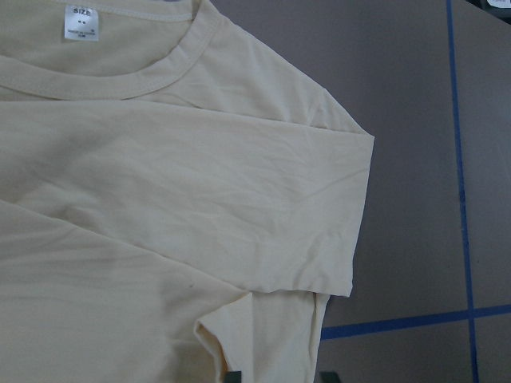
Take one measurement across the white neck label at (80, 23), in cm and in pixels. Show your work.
Real size: about 2.1 cm
Edges: (64, 23), (98, 23)
Apparent size = 98 - 64 = 34 px
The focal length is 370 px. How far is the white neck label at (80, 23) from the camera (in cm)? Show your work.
Distance = focal length * real size / apparent size = 370 * 2.1 / 34 = 22.9 cm
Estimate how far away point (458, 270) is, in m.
0.404
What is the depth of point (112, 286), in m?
0.233
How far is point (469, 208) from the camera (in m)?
0.430
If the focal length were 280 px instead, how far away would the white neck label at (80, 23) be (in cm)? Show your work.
Distance = focal length * real size / apparent size = 280 * 2.1 / 34 = 17.3 cm
